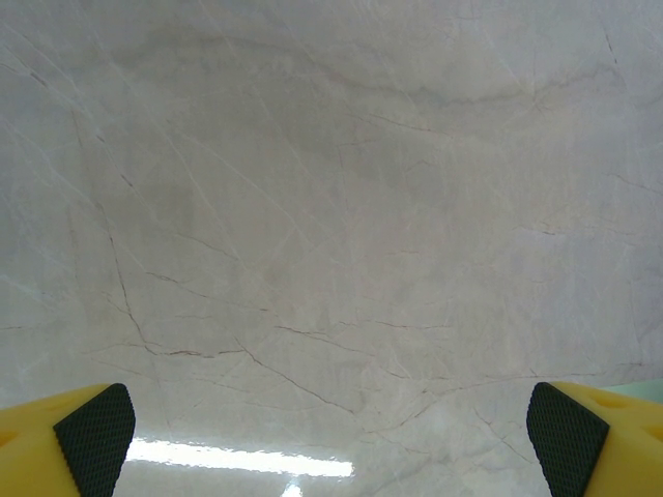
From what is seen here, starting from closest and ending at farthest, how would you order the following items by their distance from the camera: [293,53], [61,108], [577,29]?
1. [61,108]
2. [293,53]
3. [577,29]

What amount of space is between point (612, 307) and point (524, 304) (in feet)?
0.250

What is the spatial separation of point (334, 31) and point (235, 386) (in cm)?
14.8

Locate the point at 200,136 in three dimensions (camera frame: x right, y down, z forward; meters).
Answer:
(-0.045, -0.041, 0.147)

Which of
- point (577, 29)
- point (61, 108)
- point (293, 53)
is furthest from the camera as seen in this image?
point (577, 29)

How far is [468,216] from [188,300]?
13.5 cm

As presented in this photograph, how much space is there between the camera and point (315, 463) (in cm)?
17.6

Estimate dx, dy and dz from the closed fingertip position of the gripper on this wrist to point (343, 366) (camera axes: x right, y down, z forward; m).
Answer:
(0.007, 0.016, 0.085)

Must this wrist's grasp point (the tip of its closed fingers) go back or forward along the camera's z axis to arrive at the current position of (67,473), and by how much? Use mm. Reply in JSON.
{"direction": "back", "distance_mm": 21}

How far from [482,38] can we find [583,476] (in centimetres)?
18.8

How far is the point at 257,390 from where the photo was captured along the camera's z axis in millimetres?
163

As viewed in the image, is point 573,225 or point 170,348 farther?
point 573,225

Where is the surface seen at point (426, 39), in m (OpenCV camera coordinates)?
(0.045, -0.094, 0.181)

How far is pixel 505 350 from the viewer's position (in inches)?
8.47

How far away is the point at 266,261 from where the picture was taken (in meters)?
0.161

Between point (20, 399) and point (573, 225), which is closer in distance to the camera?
point (20, 399)

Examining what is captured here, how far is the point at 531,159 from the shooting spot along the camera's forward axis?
212 millimetres

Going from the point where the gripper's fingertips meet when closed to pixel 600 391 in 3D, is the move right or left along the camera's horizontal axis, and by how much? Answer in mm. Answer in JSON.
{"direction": "right", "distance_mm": 55}

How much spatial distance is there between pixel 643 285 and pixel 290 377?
0.239 metres

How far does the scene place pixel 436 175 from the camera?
0.189 meters

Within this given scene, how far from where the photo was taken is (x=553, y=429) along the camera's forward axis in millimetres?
84

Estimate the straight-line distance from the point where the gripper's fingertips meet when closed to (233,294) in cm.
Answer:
7.5

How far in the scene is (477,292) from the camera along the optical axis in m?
0.204

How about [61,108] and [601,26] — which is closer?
[61,108]

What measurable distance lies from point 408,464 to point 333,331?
8.1 centimetres

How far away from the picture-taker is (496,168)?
0.203 metres

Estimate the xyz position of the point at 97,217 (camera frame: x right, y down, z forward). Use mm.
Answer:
(-77, -11, 137)
